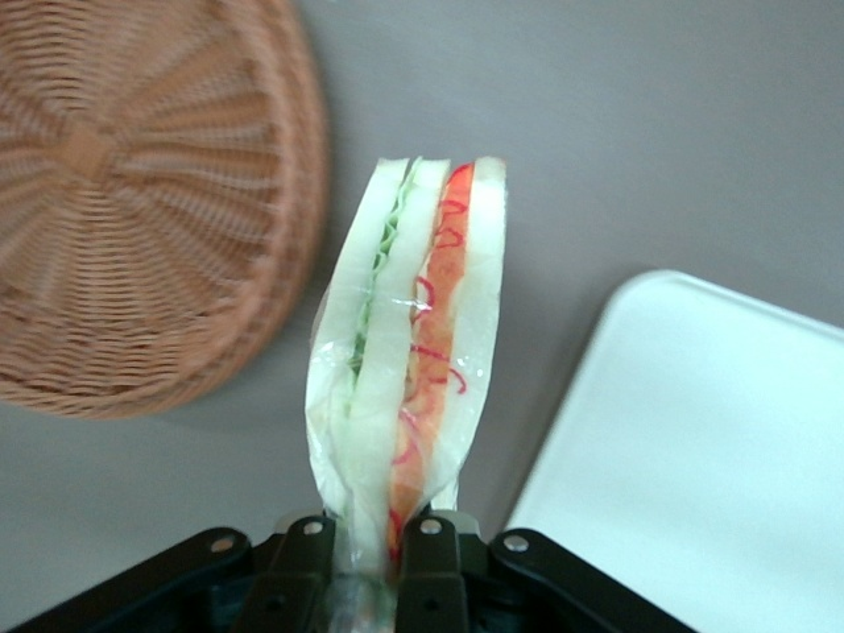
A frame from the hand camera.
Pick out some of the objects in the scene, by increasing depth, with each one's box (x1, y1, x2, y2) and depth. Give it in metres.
1. brown wicker basket: [0, 0, 327, 418]; 0.291 m
2. white tray: [509, 272, 844, 633]; 0.330 m

